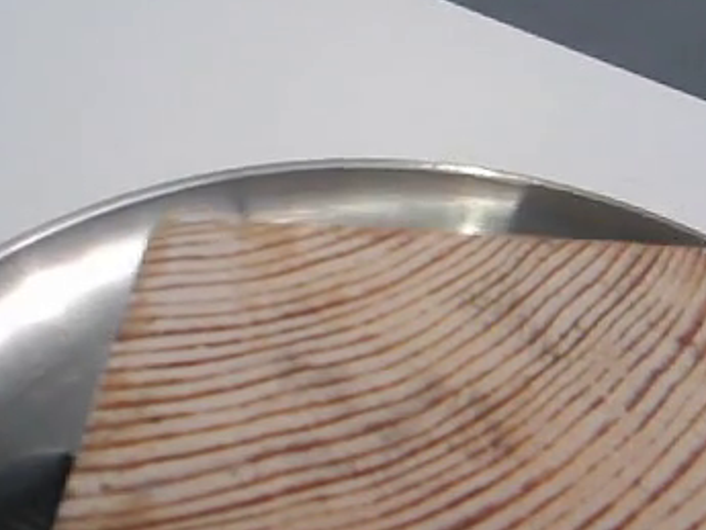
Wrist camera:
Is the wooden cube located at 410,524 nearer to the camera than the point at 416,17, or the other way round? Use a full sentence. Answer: Comparing the point at 416,17 with the wooden cube located at 410,524, the nearer to the camera is the wooden cube located at 410,524.
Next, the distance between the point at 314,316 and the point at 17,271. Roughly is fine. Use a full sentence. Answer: Taking depth into account, the point at 314,316 and the point at 17,271 are 15 centimeters apart.
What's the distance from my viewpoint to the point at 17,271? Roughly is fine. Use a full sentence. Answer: The image puts the point at 17,271 at a depth of 24 centimeters.
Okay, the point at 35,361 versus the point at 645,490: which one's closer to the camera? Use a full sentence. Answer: Of the two, the point at 35,361 and the point at 645,490, the one nearest the camera is the point at 645,490.
